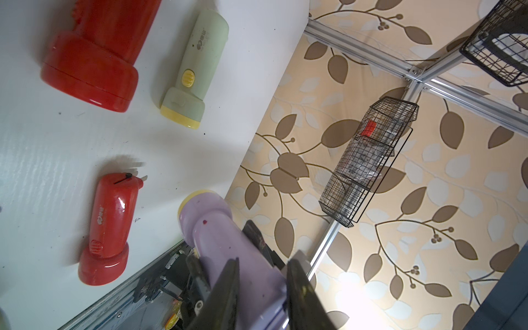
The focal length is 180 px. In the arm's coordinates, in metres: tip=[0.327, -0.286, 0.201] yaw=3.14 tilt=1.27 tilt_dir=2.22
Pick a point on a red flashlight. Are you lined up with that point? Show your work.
Red flashlight: pixel (88, 69)
Spot straight below the gripper: (3, 115)
Gap right in the image ~ 0.047 m
Gap up in the image ~ 0.007 m
Image right, in the arm's axes = (cos(yaw), sin(yaw)) = (cos(3.14), sin(3.14)) = (-1.000, 0.002)
Image up, in the arm's axes = (-sin(yaw), cos(yaw)) = (-0.002, -1.000)
Move = gap right * image right + gap up * image up = 0.047 * (-1.000, 0.002) + 0.007 * (-0.002, -1.000) = (-0.047, -0.007) m
Target = tip + move = (0.327, -0.286) + (-0.047, -0.007) = (0.280, -0.293) m
Length of the move = sqrt((-0.047)**2 + (-0.007)**2) = 0.048 m
Lined up (within 0.02 m)? 0.048 >= 0.02, so no
